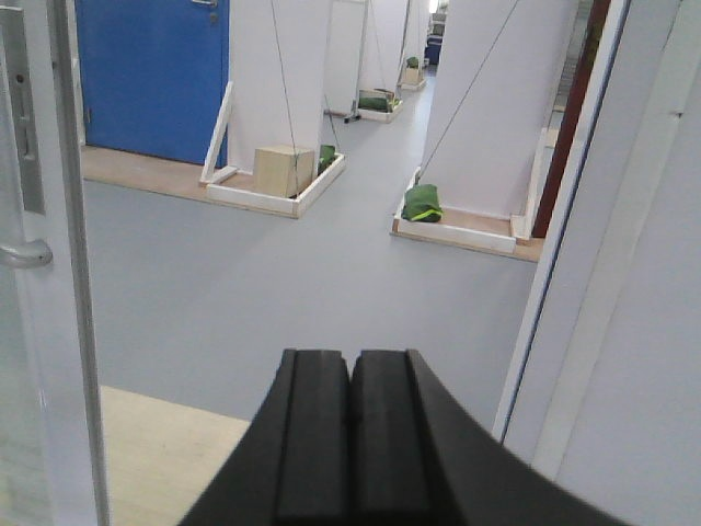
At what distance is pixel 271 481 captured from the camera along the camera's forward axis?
0.073 m

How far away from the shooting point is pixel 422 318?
2010mm

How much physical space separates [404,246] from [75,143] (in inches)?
82.02

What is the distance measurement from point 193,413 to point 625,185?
1271mm

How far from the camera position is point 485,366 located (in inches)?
70.28

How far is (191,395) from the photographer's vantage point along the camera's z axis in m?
1.509

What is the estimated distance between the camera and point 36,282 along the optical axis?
63.7 cm

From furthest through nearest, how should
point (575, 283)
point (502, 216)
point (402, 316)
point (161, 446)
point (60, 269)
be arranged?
point (502, 216)
point (402, 316)
point (161, 446)
point (60, 269)
point (575, 283)

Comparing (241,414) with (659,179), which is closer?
(659,179)

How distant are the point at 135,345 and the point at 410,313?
3.113ft

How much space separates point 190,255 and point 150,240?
226 mm

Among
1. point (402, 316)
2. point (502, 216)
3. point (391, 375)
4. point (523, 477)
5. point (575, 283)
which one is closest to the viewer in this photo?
point (523, 477)

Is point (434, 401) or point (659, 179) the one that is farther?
point (659, 179)

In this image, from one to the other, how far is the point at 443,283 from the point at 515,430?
68.41 inches

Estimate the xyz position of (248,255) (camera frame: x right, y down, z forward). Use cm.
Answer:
(-42.8, 5.0, 232.0)

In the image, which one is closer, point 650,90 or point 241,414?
point 650,90

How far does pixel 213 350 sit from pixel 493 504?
1721 mm

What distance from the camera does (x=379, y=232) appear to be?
270.9cm

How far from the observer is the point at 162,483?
123.1cm

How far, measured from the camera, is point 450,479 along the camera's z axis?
0.071m

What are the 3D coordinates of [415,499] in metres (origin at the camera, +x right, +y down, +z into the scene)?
(0.009, 0.035, 0.074)

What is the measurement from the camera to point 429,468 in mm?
78

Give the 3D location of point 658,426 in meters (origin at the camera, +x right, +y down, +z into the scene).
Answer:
(0.296, 0.175, 0.524)
